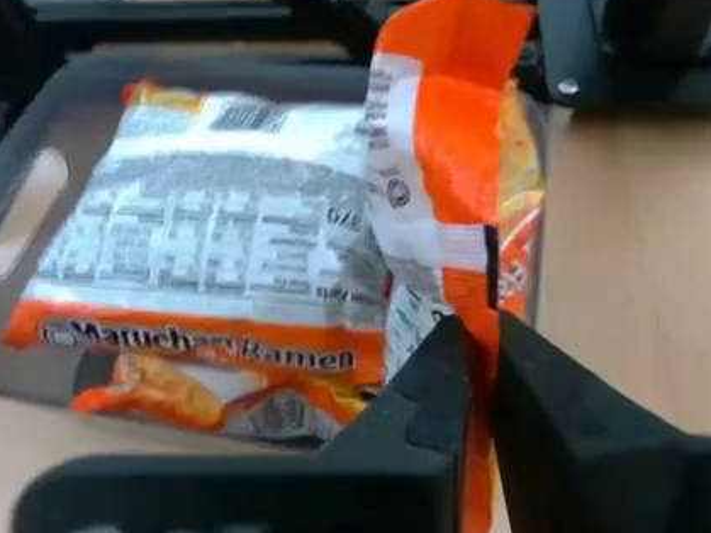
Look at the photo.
Question: How far does the orange noodle packet at (443, 151) sit from the spot at (521, 516)? Roughly is fine. Write numbers in words.
Answer: six centimetres

Question: Looking at this photo, what's the depth of the spot at (231, 464)? Roughly is fine. Write numbers in words.
Answer: four centimetres

Question: Which one is closer to the lens, the orange noodle packet at (443, 151) or the spot at (618, 438), in this image?
Answer: the spot at (618, 438)

Question: What's farther from the viewpoint: the spot at (594, 67) or the spot at (521, 516)?
Answer: the spot at (594, 67)

